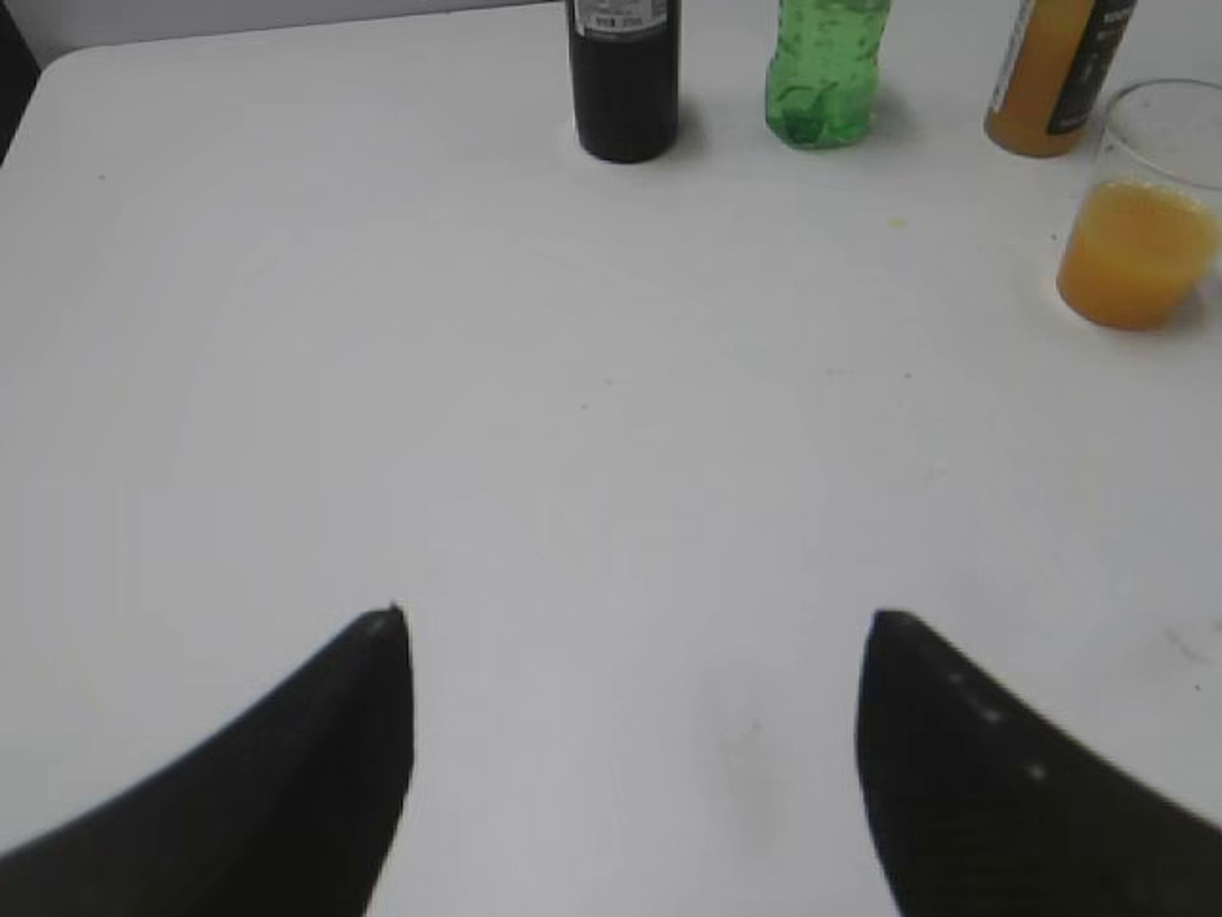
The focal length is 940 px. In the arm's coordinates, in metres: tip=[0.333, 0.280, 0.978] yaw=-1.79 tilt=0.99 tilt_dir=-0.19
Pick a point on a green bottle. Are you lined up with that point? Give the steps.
Green bottle: pixel (825, 65)
Where the gripper would land if lowered straight down: below the picture
Gap right in the picture ≈ 0.098 m
Gap up in the picture ≈ 0.396 m
Picture right, in the arm's axes = (cos(yaw), sin(yaw)) = (cos(-1.79), sin(-1.79)) = (-0.217, -0.976)
Picture up, in the arm's axes = (-sin(yaw), cos(yaw)) = (0.976, -0.217)
Move = gap right · picture right + gap up · picture up = 0.098 · (-0.217, -0.976) + 0.396 · (0.976, -0.217) = (0.365, -0.182) m
Goal = tip + move = (0.333, 0.280) + (0.365, -0.182) = (0.698, 0.098) m
Distance to move = √(0.365² + (-0.182)²) = 0.408 m
Lined up (within 0.02 m)? 0.408 ≥ 0.02, so no
